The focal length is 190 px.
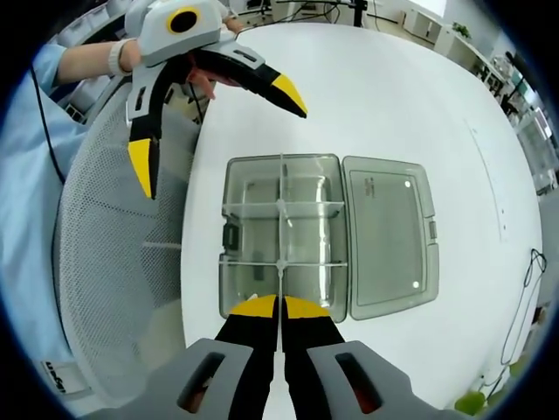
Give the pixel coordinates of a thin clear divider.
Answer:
[279,280]

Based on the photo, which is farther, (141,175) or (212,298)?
(212,298)

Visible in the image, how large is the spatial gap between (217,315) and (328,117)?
12.09 inches

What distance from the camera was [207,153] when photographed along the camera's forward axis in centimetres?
24.8

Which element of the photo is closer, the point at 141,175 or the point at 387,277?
the point at 141,175

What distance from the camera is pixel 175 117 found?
0.225 m

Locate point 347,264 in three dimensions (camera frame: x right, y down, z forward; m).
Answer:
(0.055, 0.041, 0.140)

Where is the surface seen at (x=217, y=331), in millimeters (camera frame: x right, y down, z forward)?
(-77, 143, 185)

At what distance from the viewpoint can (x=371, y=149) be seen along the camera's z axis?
22.1 centimetres

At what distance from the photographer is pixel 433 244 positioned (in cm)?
15.4

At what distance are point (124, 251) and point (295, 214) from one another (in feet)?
0.780

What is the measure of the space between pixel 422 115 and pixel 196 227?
0.419m

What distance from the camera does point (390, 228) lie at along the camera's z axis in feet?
0.556

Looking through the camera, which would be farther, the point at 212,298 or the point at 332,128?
the point at 332,128

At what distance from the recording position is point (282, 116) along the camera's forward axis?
0.816ft

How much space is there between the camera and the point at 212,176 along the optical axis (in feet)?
0.776

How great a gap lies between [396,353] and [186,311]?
0.280m

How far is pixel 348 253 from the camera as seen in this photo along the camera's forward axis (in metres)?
0.154
